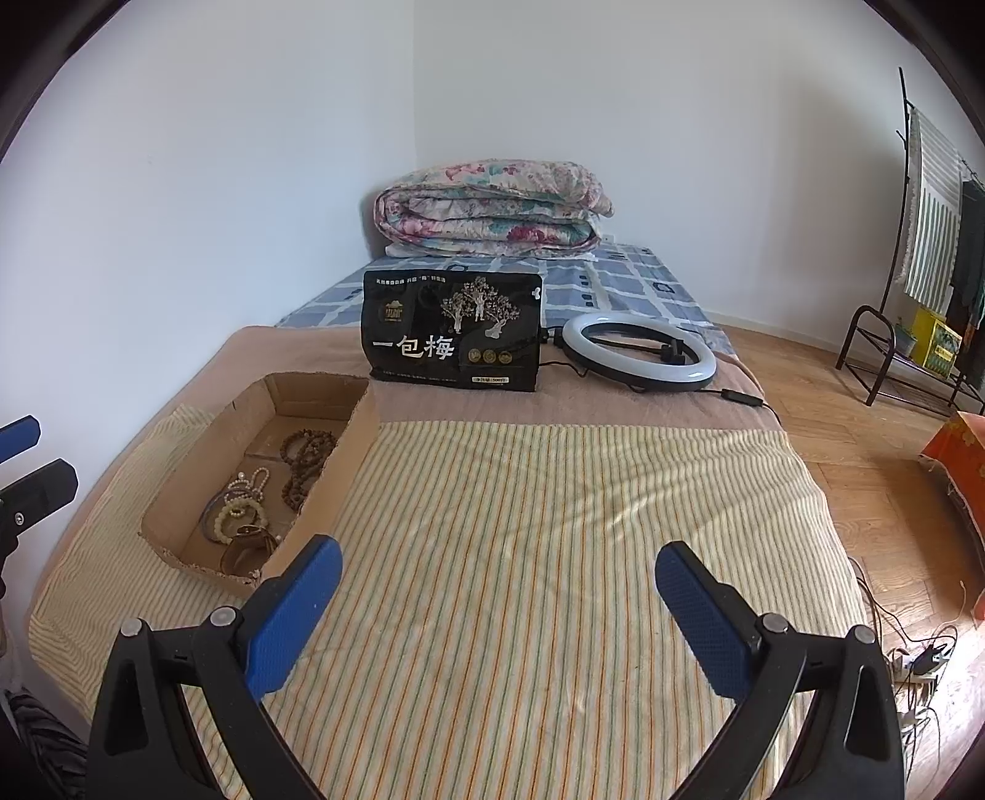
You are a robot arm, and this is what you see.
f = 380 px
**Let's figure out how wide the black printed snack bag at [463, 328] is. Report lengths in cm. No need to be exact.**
15 cm

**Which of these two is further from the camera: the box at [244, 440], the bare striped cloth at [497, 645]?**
The box

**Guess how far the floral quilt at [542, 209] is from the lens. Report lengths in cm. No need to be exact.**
101 cm

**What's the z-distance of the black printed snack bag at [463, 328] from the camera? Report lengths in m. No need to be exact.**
0.47 m

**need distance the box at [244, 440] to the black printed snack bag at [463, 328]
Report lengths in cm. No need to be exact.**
31 cm

